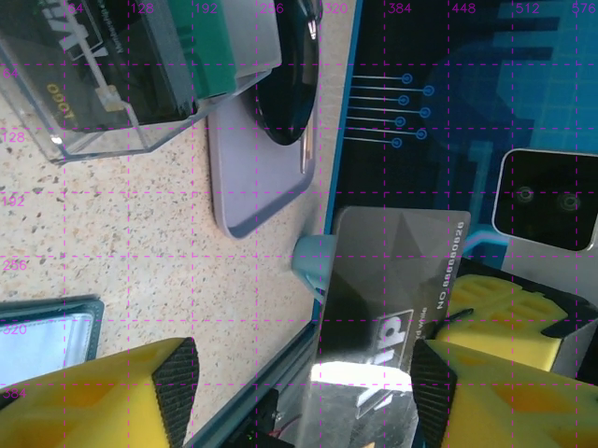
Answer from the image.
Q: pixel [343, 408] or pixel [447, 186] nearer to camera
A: pixel [343, 408]
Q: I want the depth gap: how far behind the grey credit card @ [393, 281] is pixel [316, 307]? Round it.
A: 0.57 metres
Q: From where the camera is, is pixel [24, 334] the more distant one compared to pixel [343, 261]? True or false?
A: true
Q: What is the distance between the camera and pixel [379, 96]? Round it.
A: 0.65 metres
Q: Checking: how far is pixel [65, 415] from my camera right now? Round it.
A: 0.06 metres
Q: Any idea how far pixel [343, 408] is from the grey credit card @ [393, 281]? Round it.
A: 0.04 metres
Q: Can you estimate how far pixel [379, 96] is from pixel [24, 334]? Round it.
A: 0.62 metres
